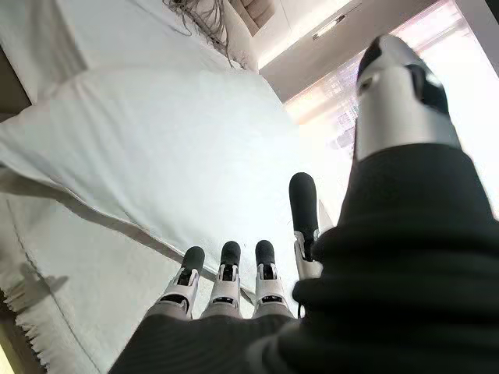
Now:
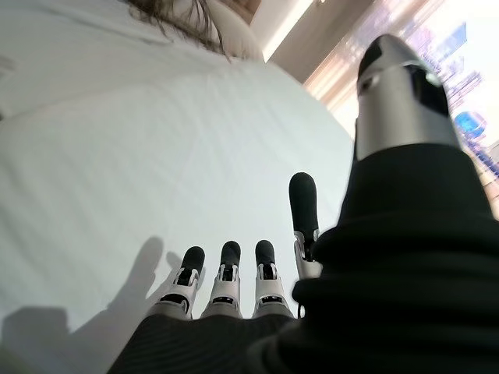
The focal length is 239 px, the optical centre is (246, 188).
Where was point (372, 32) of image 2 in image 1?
[351, 77]
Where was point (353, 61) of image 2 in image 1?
[330, 97]
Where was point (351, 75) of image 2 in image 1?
[325, 108]
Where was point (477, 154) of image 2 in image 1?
hidden
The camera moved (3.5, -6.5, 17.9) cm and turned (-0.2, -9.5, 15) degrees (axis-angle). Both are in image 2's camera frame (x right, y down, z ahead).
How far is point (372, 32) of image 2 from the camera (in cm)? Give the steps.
Match in image 1: (351, 77)
Lens distortion: small
Without the rotation = (351, 77) rotated by (0.2, 9.5, -15) degrees = (365, 36)
Disparity in x = 365 - 372 = -7 px, too small to triangulate
Depth ~ 198.9 cm
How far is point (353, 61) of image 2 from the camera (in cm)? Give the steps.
Match in image 1: (330, 97)
Lens distortion: small
Without the rotation = (330, 97) rotated by (0.2, 9.5, -15) degrees = (348, 65)
Disparity in x = 348 - 353 = -5 px, too small to triangulate
Depth ~ 222.8 cm
